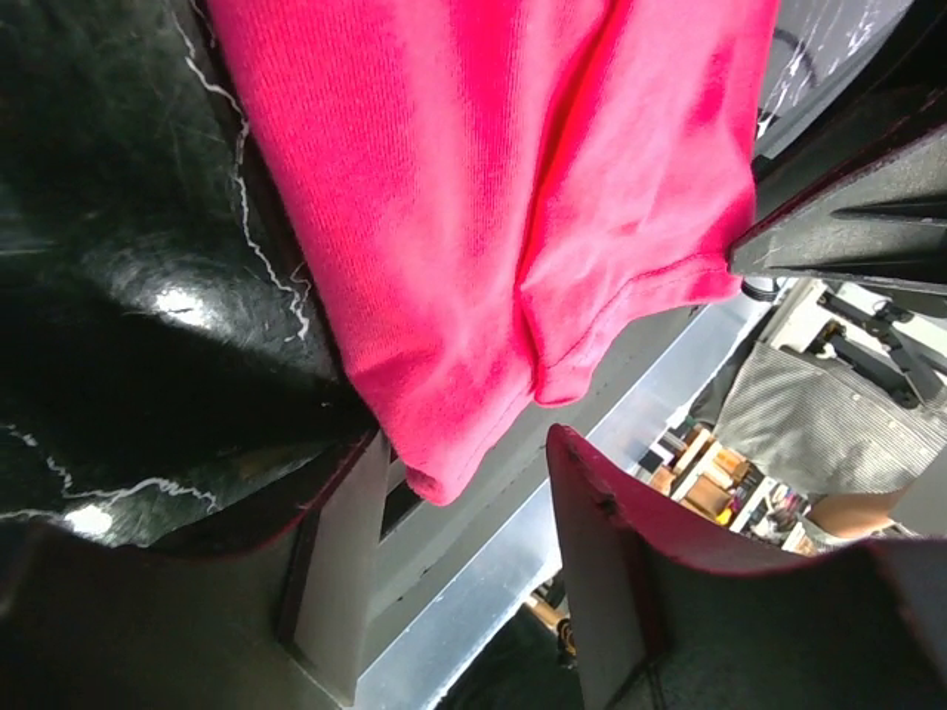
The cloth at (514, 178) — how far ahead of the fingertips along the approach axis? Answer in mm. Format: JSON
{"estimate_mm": 18}
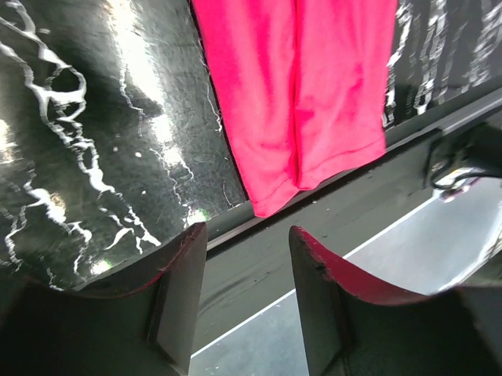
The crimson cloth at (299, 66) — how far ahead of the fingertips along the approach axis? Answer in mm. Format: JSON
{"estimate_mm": 135}
